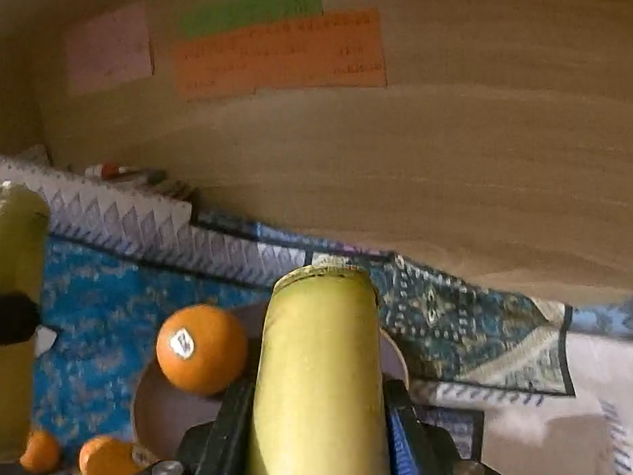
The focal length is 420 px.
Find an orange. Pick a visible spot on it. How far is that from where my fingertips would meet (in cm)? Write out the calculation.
Where the fingertips would meet: pixel (318, 405), depth ~ 12.9 cm
Orange: pixel (198, 342), depth ~ 26.8 cm
Forward = object depth - fingertip depth = 26.8 - 12.9 = 13.9 cm
Right of the fingertips ~ -7.8 cm
Down from the fingertips ~ -0.2 cm
Total distance = sqrt(forward**2 + right**2 + down**2) = sqrt(13.9**2 + (-7.8)**2 + (-0.2)**2) = 15.9 cm
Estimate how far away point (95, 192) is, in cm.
31.2
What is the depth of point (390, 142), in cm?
32.0
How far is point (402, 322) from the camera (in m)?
0.361
